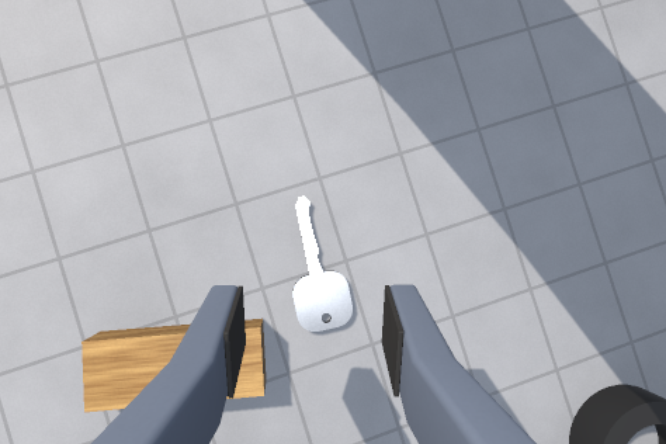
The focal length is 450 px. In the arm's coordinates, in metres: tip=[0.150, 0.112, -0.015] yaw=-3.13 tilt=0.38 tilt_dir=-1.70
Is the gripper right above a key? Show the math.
Key: at (319, 284)
Spot straight below the gripper: (305, 283)
Gap right in the picture ≈ 0.006 m
Gap up in the picture ≈ -0.001 m
Picture right, in the arm's axes = (cos(yaw), sin(yaw)) = (cos(-3.13), sin(-3.13)) = (-1.000, -0.012)
Picture up, in the arm's axes = (-sin(yaw), cos(yaw)) = (0.012, -1.000)
Move = gap right · picture right + gap up · picture up = 0.006 · (-1.000, -0.012) + (-0.001) · (0.012, -1.000) = (-0.006, 0.001) m
New position = tip + move = (0.150, 0.112) + (-0.006, 0.001) = (0.144, 0.113) m
Length of the move = √((-0.006)² + 0.001²) = 0.006 m
Lined up (within 0.02 m)? 0.006 < 0.02, so yes
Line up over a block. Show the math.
Block: at (145, 354)
Spot straight below the gripper: (305, 283)
Gap right in the picture ≈ -0.057 m
Gap up in the picture ≈ -0.023 m
Picture right, in the arm's axes = (cos(yaw), sin(yaw)) = (cos(-3.13), sin(-3.13)) = (-1.000, -0.012)
Picture up, in the arm's axes = (-sin(yaw), cos(yaw)) = (0.012, -1.000)
Move = gap right · picture right + gap up · picture up = -0.057 · (-1.000, -0.012) + (-0.023) · (0.012, -1.000) = (0.057, 0.024) m
New position = tip + move = (0.150, 0.112) + (0.057, 0.024) = (0.207, 0.136) m
Length of the move = √(0.057² + 0.024²) = 0.062 m
Lined up to begin with (within 0.02 m)? 0.062 ≥ 0.02, so no
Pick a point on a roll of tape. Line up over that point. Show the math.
Roll of tape: at (618, 422)
Spot straight below the gripper: (305, 283)
Gap right in the picture ≈ 0.120 m
Gap up in the picture ≈ -0.052 m
Picture right, in the arm's axes = (cos(yaw), sin(yaw)) = (cos(-3.13), sin(-3.13)) = (-1.000, -0.012)
Picture up, in the arm's axes = (-sin(yaw), cos(yaw)) = (0.012, -1.000)
Move = gap right · picture right + gap up · picture up = 0.120 · (-1.000, -0.012) + (-0.052) · (0.012, -1.000) = (-0.121, 0.051) m
New position = tip + move = (0.150, 0.112) + (-0.121, 0.051) = (0.029, 0.163) m
Length of the move = √((-0.121)² + 0.051²) = 0.131 m
Lined up to begin with (within 0.02 m)? 0.131 ≥ 0.02, so no
